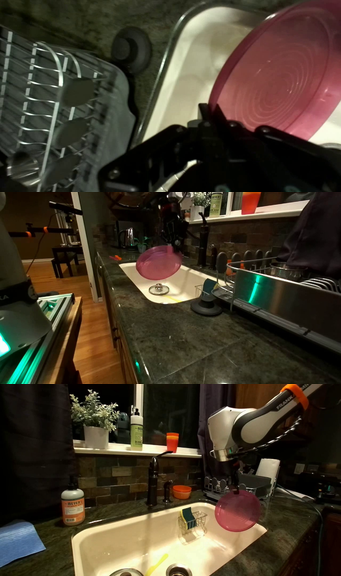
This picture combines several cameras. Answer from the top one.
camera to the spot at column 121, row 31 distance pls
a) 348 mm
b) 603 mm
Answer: a
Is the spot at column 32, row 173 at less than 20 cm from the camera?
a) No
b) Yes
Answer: a
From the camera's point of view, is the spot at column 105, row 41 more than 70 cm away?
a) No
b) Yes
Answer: a
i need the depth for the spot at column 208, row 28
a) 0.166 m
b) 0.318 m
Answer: b
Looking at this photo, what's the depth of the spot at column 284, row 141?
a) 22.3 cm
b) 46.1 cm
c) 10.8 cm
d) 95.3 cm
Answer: c
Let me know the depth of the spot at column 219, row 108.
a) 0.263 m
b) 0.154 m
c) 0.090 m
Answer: b
